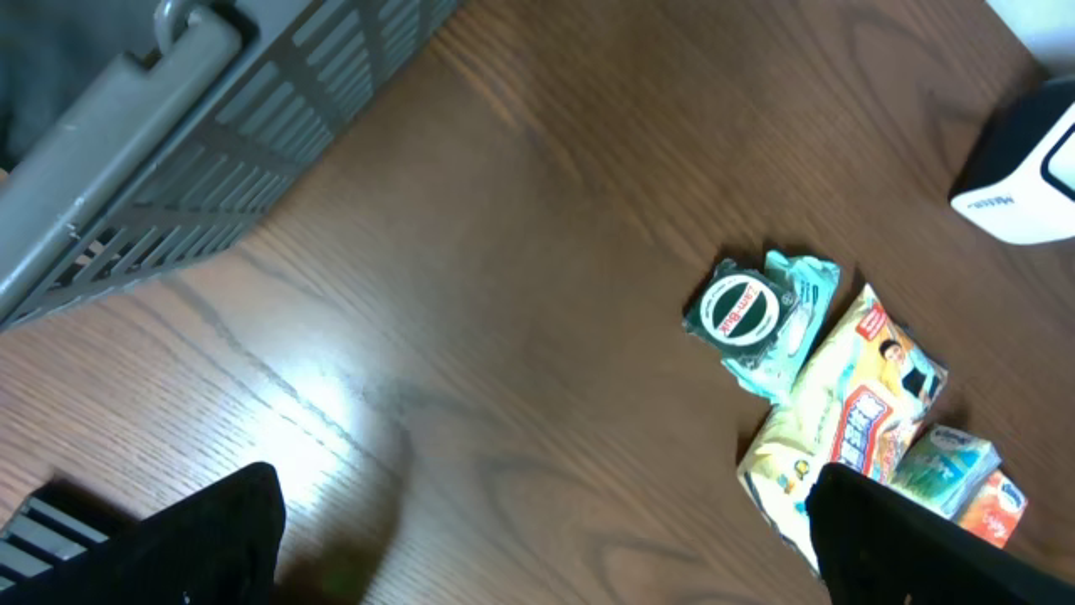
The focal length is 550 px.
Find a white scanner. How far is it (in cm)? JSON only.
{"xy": [1027, 168], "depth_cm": 40.8}
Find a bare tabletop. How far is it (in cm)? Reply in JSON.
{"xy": [506, 303], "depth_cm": 41.5}
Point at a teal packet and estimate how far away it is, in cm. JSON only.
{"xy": [944, 462], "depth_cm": 45.3}
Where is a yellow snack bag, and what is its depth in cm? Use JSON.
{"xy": [840, 427], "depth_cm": 42.9}
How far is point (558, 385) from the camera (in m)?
0.428
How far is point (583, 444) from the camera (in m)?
0.436
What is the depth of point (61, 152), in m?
0.120
